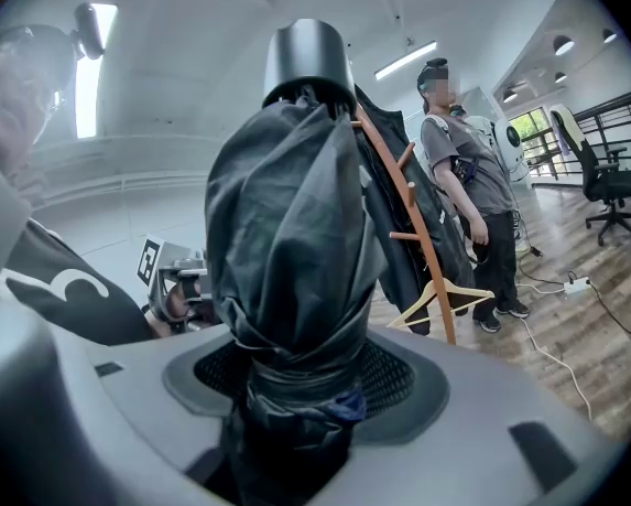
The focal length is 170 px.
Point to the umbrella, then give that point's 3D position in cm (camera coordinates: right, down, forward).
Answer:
[286,251], at (-1.2, 0.0, 6.7)

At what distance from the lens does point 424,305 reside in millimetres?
548

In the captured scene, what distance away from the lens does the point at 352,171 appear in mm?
76

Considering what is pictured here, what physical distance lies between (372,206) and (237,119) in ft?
12.001

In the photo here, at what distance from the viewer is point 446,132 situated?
0.549 meters

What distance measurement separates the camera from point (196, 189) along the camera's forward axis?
2.786 m

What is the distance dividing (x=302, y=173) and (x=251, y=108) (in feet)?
12.663

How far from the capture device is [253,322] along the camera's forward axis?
0.075 metres

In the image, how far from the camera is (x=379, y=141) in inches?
16.45

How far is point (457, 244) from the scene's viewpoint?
1.489ft

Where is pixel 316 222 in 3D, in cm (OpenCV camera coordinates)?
(0.0, -1.3, 6.8)

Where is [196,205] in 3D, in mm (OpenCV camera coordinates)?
(-2330, -915, 2750)

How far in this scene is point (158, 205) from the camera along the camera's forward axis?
211.7cm

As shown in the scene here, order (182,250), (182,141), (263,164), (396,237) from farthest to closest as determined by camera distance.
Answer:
(182,141), (396,237), (182,250), (263,164)

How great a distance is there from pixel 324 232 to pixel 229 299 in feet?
0.182

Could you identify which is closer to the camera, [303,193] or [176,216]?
[303,193]

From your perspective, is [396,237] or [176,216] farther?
[176,216]

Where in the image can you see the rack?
[423,243]

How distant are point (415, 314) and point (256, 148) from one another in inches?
27.50
